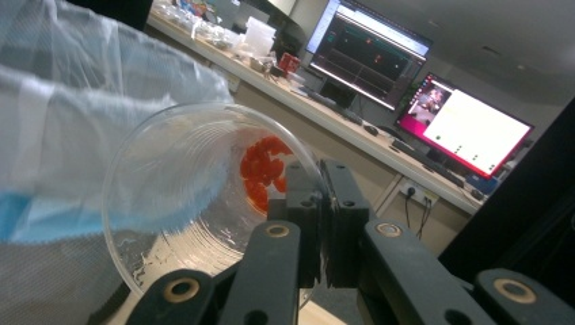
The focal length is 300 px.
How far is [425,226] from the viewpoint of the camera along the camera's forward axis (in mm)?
1468

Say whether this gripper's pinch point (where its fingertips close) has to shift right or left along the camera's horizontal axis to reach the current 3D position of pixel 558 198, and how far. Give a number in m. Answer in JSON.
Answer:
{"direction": "right", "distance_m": 0.911}

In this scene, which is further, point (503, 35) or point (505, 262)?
point (503, 35)

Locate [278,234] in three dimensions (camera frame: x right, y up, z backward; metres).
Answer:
(-0.002, -0.017, -0.071)

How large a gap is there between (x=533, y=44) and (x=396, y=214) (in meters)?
3.24

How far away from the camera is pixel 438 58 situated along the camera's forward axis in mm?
3802

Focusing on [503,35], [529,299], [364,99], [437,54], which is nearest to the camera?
[529,299]

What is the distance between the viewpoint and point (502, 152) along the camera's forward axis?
1.52 metres

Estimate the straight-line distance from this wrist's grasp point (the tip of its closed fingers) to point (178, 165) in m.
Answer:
0.08

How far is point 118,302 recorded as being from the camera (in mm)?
321

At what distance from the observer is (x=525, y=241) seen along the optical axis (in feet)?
3.40

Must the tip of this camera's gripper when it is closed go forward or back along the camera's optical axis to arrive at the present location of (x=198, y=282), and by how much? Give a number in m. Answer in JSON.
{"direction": "back", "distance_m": 0.056}

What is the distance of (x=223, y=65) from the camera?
1.50m

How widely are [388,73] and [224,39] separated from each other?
0.94 m

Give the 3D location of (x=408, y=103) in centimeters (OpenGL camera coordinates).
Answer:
(71.0, 34.7, -170.1)

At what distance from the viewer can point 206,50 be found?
1.49 meters

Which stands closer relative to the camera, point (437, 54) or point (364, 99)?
point (364, 99)

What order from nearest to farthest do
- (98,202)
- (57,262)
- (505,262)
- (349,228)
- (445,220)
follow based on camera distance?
1. (349,228)
2. (98,202)
3. (57,262)
4. (505,262)
5. (445,220)

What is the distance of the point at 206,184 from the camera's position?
17.0 cm

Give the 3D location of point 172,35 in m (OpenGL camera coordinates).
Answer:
(-0.582, 0.656, -1.502)

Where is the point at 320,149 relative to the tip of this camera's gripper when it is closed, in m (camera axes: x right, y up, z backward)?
(0.169, 0.079, -1.412)

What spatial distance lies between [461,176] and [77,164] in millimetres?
1855

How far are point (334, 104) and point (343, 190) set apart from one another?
169.9cm

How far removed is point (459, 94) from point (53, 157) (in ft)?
5.89

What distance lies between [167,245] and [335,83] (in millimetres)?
1747

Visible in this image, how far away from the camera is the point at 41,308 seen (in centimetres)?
22.9

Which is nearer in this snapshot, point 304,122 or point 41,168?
point 41,168
